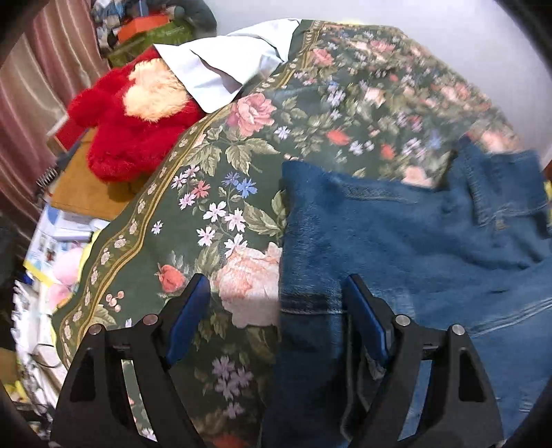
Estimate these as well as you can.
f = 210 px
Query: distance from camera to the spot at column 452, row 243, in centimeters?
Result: It's about 14.7 centimeters away.
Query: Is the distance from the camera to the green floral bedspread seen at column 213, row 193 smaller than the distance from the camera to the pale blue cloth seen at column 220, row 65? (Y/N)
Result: Y
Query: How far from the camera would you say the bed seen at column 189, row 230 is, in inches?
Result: Maybe 5.0 inches.
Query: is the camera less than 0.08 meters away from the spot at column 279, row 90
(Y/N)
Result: N
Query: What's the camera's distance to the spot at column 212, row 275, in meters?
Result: Its depth is about 0.113 meters.
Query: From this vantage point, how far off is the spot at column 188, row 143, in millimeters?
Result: Looks like 173 millimeters.
